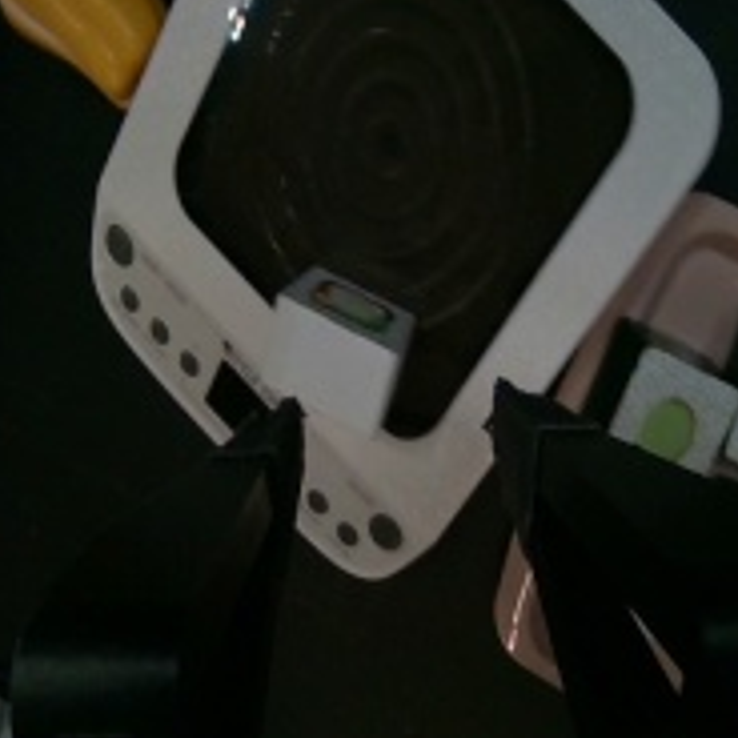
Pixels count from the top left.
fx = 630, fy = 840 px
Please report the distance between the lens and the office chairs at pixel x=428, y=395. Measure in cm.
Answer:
not in the image
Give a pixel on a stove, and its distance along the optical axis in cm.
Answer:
x=411, y=178, 22.8 cm
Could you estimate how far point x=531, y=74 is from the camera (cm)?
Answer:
20.9 cm
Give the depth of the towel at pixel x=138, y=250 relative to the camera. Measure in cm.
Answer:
towel not visible
